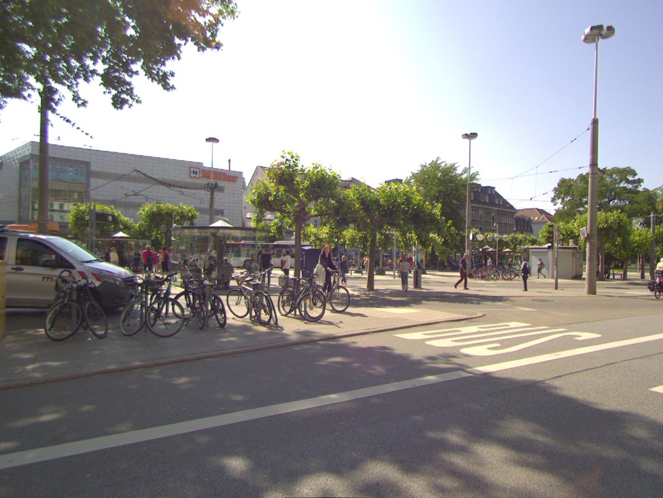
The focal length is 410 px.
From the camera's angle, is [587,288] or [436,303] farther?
[587,288]

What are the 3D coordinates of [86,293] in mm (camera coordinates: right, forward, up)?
(-4411, 7297, -767)

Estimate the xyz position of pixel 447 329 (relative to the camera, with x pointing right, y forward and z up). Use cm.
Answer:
(244, 857, -162)

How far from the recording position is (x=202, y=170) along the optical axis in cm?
6547

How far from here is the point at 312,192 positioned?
17.9 metres

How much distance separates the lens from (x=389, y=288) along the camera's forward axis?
18.9 metres

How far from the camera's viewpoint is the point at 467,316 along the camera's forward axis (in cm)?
1062

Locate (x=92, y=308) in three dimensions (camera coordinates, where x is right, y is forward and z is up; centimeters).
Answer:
(-438, 744, -105)

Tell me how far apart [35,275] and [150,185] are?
56.5 metres

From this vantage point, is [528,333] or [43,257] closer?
[528,333]

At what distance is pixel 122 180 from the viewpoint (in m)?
58.4

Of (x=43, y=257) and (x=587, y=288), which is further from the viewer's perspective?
(x=587, y=288)

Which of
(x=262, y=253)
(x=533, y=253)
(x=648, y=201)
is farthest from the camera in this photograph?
(x=648, y=201)

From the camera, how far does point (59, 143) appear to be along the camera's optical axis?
53667mm

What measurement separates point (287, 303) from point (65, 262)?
5.15 meters

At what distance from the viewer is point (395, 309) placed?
1144 centimetres

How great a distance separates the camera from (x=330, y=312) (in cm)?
1041

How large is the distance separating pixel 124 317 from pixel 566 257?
37.2m

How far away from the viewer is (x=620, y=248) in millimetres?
35746

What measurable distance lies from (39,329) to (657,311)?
16.1 meters

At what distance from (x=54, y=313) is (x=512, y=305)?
12.4 meters

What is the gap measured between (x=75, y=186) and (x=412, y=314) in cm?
5833

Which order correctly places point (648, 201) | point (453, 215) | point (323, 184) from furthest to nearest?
1. point (648, 201)
2. point (453, 215)
3. point (323, 184)
